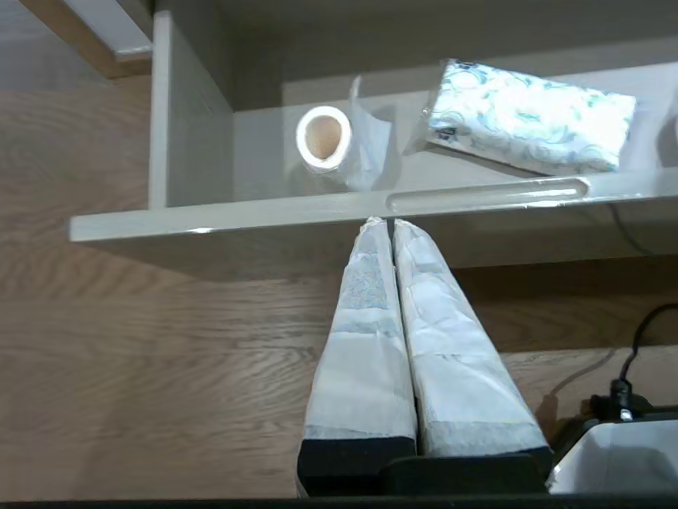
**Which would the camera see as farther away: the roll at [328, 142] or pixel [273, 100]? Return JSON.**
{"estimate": "pixel [273, 100]"}

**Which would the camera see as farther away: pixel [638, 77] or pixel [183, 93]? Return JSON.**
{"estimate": "pixel [638, 77]"}

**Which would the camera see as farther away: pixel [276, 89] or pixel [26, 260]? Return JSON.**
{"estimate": "pixel [26, 260]"}

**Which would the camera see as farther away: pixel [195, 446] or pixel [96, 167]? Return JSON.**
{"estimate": "pixel [96, 167]"}

